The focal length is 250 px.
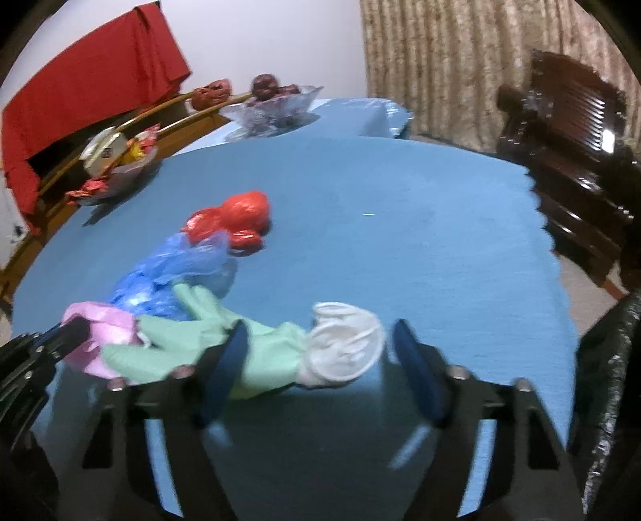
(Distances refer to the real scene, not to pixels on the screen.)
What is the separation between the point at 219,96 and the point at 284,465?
146.9cm

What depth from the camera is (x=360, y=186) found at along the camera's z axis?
0.885 ft

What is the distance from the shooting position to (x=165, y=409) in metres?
0.052

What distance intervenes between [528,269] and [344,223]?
0.178 metres

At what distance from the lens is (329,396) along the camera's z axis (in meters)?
0.121

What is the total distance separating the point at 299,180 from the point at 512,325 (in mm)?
277

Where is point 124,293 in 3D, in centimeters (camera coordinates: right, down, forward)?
(-16.1, 2.5, 15.1)

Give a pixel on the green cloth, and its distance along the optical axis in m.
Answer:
[265,353], 0.112 m

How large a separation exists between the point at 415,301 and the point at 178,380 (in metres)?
0.146

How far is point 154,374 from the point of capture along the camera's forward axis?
0.094 meters

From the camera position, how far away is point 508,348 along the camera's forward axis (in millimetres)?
118

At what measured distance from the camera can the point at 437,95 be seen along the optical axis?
4.928 ft

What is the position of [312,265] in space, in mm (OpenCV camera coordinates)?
(-8, 3, 194)

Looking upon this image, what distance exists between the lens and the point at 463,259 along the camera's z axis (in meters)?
0.176

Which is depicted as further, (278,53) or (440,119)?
(440,119)

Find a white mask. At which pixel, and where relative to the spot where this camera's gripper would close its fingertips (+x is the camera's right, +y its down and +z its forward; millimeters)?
[345,341], offset (10, 1, -16)

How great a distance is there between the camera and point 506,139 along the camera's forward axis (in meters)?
0.757

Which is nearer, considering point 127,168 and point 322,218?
point 322,218

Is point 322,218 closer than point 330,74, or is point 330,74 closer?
point 322,218
